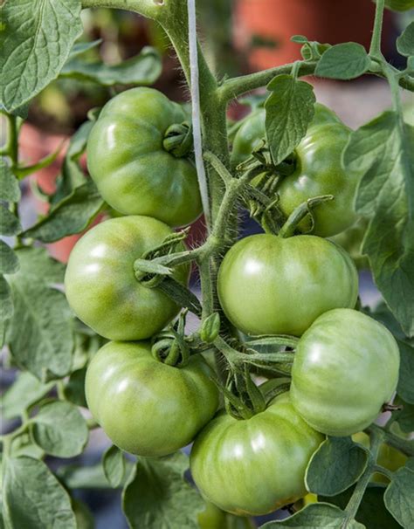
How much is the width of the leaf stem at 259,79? About 8 mm
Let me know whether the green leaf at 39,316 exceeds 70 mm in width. No
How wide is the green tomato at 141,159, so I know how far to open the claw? About 79 mm
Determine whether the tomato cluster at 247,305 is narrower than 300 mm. Yes
